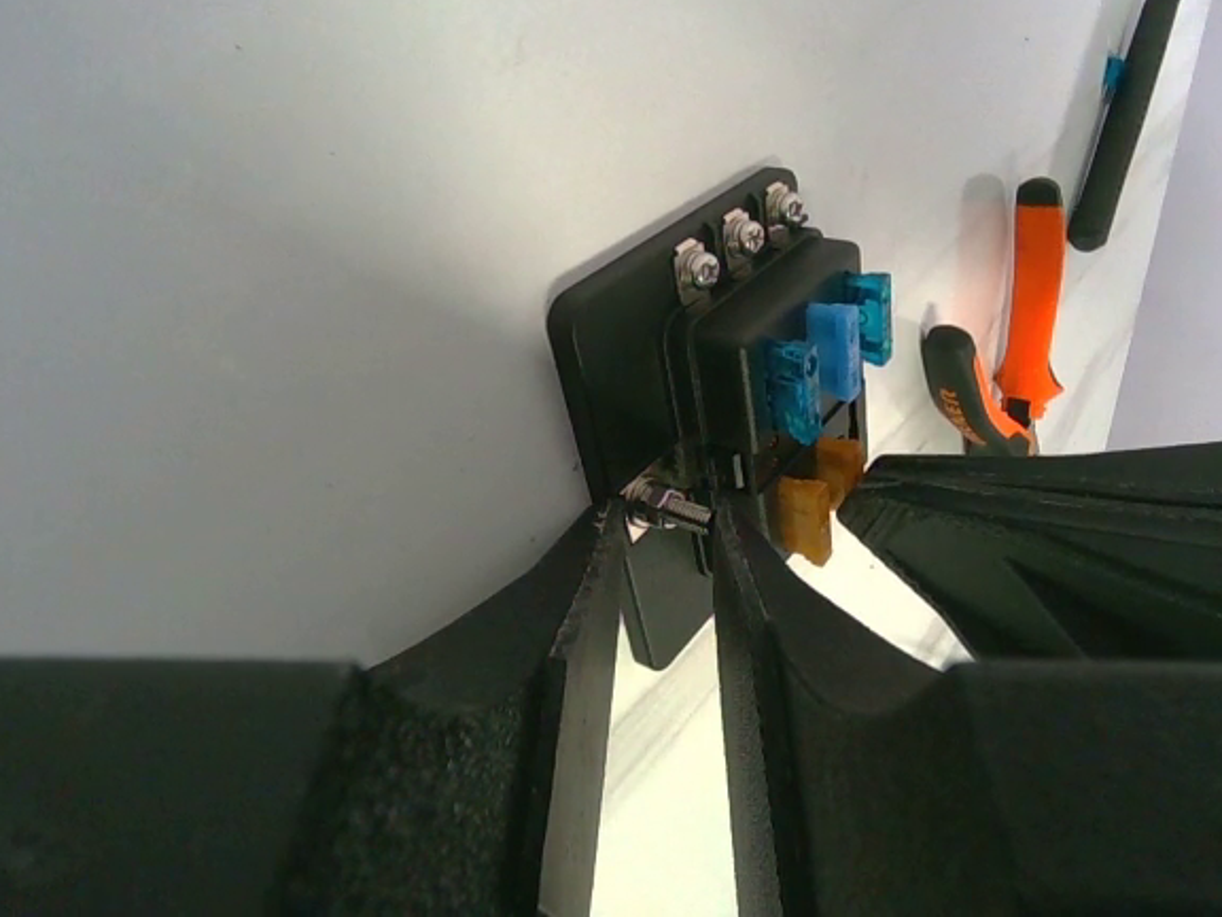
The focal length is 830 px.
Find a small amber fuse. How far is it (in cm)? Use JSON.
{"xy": [839, 455], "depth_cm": 16.5}
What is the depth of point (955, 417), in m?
0.282
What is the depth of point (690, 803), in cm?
20.9
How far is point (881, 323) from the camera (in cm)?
16.2
